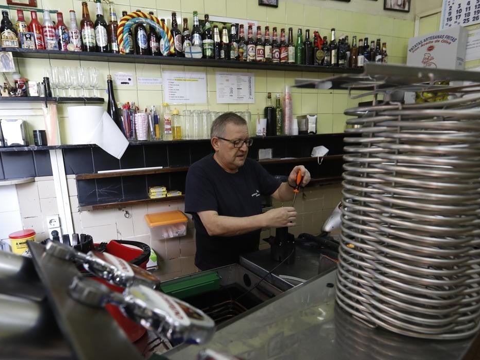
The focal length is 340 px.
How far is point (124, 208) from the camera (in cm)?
213.8
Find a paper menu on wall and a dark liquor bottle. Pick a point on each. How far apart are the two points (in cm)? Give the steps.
Paper menu on wall: at (184, 87), depth ≈ 222.7 cm
Dark liquor bottle: at (113, 30), depth ≈ 195.4 cm
Offset in the image plane ≈ 46.7 cm
Depth offset = 222.7 - 195.4 = 27.3 cm
Distance = √(offset in the image plane² + depth offset²) = √(46.7² + 27.3²) = 54.1 cm
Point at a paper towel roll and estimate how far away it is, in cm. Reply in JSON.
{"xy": [95, 129], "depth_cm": 194.3}
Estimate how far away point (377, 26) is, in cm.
274.9
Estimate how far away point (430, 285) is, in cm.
68.9
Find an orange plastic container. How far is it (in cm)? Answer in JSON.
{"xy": [167, 224], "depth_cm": 212.4}
